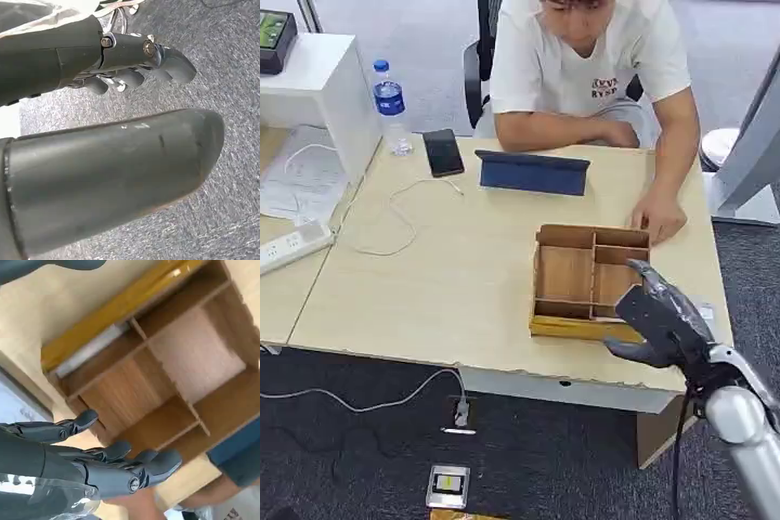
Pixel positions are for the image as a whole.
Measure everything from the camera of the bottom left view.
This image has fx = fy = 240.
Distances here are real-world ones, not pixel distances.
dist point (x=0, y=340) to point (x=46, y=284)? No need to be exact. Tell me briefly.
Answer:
About 9 cm.
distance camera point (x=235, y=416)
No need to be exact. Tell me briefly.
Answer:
28 cm from the camera.
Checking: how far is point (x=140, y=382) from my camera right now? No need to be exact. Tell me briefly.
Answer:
About 30 cm.
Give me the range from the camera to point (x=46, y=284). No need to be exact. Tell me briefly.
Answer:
Its depth is about 26 cm.
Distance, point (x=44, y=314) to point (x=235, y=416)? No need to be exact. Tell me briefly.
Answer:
roughly 25 cm
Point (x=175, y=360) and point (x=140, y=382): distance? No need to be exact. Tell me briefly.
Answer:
Looks like 5 cm.
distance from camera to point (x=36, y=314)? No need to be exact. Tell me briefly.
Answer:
Looks like 27 cm.
